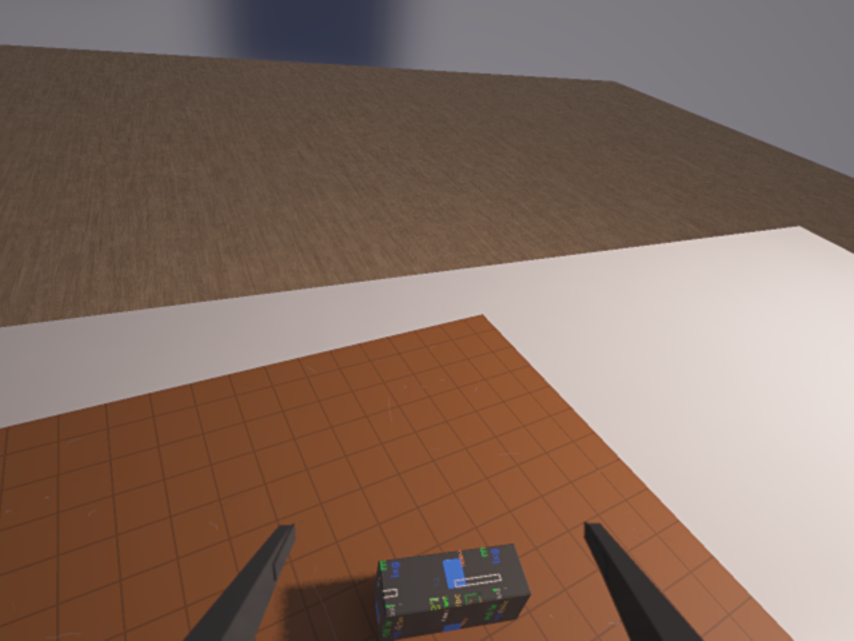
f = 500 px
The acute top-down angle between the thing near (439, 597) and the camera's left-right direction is 11 degrees.
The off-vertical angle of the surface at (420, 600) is 90 degrees.
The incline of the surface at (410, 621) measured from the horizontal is 90 degrees.
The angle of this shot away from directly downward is 53 degrees.
